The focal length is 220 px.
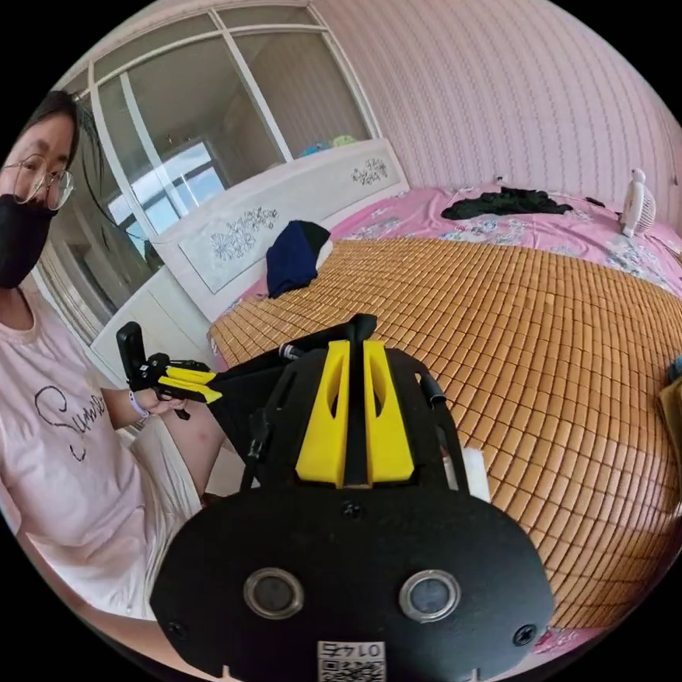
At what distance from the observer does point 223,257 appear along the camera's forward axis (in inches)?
41.34

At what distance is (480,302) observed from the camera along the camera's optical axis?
450 mm

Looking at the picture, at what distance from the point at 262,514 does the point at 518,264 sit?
73.7cm

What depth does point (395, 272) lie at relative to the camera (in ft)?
2.290

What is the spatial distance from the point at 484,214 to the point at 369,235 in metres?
0.596

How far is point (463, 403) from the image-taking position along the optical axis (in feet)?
1.053

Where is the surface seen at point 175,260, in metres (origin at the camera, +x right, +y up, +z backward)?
(-0.868, 0.415, -0.898)

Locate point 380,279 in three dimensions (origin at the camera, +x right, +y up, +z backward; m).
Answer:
(0.132, 0.206, -0.702)

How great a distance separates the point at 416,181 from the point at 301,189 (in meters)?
0.999

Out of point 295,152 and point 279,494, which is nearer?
point 279,494

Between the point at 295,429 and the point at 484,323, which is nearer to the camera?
the point at 295,429

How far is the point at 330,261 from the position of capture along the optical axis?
991mm

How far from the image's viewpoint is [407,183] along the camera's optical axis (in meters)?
1.506

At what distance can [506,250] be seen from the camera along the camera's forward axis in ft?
1.782

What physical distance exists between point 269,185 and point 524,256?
51.56 inches

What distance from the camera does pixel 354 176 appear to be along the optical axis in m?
1.282

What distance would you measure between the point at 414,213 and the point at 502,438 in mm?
1207

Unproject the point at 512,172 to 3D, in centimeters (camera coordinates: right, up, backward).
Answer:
(116.6, 117.7, -92.3)

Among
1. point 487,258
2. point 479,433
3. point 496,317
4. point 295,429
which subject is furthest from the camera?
point 487,258

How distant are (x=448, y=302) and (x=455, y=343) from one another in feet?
0.448

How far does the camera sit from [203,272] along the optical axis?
1.008m

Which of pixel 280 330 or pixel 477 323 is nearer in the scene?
pixel 477 323

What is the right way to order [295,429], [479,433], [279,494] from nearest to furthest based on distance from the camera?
[279,494] → [295,429] → [479,433]
